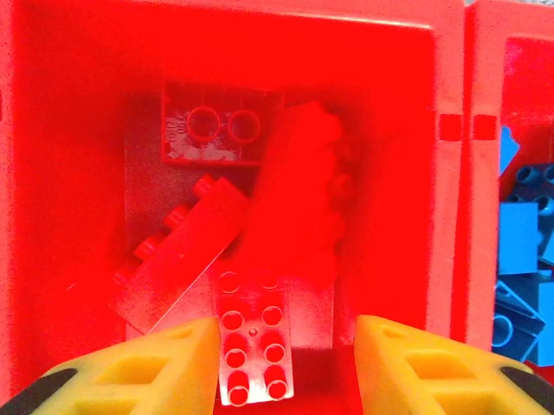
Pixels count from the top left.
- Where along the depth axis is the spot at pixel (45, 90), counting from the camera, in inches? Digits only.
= 3.3
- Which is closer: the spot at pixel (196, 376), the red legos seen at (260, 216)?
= spot at pixel (196, 376)
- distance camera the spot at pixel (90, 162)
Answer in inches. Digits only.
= 4.5
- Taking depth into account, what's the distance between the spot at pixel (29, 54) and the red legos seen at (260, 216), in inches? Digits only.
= 3.3
